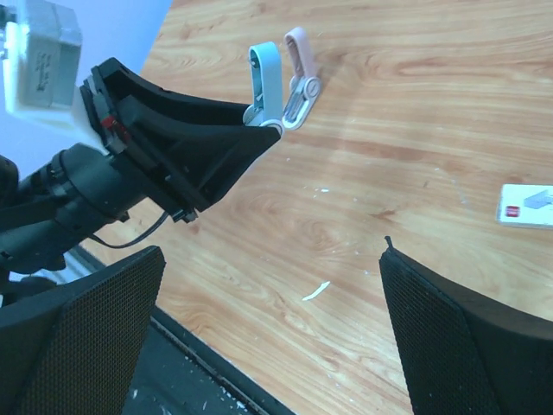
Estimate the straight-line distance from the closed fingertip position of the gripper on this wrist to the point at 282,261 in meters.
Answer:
0.257

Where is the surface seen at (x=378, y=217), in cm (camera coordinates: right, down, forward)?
(9.7, 0.9, 35.3)

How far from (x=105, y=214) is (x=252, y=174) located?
0.239m

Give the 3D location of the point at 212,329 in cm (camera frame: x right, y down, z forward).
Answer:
(-7.3, 14.2, 43.4)

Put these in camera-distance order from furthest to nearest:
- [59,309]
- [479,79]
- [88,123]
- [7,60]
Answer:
[479,79] → [88,123] → [7,60] → [59,309]

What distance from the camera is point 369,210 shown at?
36.1 cm

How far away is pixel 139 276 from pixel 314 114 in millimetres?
353

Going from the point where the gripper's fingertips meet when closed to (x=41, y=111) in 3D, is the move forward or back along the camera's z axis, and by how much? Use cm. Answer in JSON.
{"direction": "forward", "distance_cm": 3.6}

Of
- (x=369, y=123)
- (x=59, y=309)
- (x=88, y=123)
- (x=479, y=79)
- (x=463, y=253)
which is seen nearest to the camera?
(x=59, y=309)

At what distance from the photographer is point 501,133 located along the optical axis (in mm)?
309

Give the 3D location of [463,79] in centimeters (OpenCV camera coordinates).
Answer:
(17.7, -12.0, 34.3)

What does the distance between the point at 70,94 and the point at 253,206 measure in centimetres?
28.1

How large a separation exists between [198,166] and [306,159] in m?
0.189

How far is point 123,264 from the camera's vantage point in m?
0.119

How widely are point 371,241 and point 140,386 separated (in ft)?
1.142

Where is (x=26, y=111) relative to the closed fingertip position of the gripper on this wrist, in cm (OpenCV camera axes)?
(-11.9, -6.6, 3.2)

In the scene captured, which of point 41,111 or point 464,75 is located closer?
point 41,111

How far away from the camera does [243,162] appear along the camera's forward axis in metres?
0.288

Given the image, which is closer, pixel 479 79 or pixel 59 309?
pixel 59 309

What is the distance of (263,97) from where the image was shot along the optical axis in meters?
0.271

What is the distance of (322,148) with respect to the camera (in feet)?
1.369

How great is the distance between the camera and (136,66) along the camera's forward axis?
792mm

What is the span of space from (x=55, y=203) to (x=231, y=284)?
0.776 feet

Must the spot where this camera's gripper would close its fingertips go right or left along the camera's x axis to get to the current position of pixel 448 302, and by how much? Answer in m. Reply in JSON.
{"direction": "right", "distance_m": 0.044}

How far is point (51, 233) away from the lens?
246 mm

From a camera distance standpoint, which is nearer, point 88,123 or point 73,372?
point 73,372

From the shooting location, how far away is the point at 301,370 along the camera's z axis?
353mm
